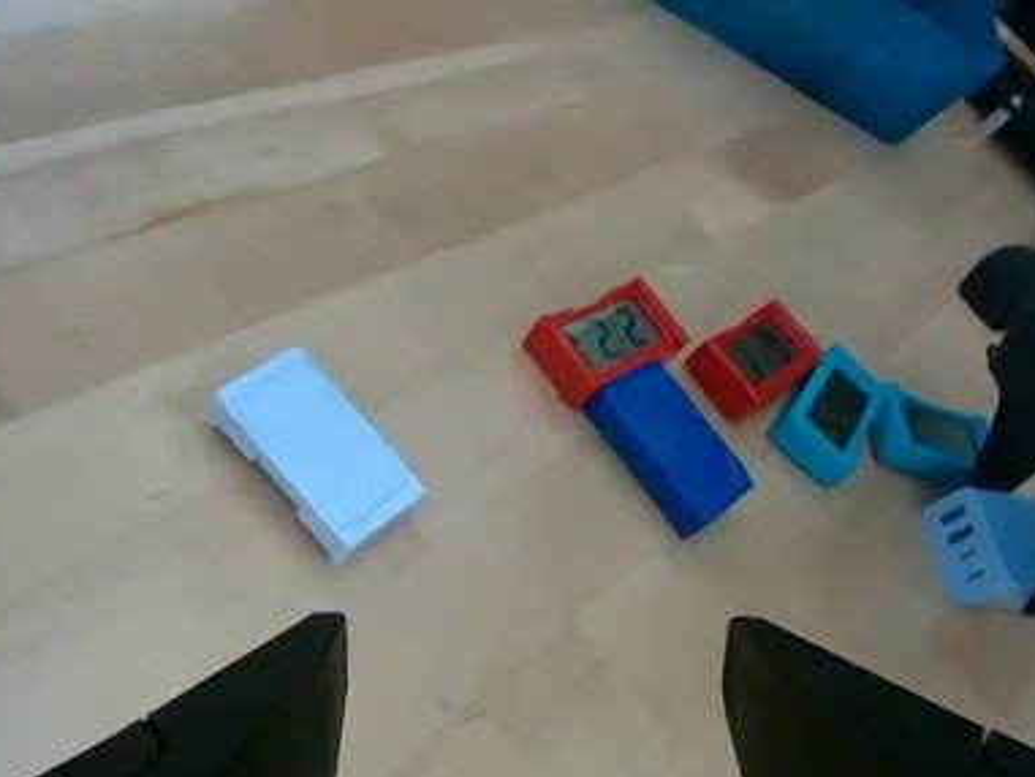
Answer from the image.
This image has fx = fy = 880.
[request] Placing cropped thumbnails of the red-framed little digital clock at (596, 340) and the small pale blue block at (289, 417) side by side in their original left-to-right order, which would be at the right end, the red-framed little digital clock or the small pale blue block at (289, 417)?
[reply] the red-framed little digital clock
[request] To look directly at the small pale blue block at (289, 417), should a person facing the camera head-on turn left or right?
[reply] right
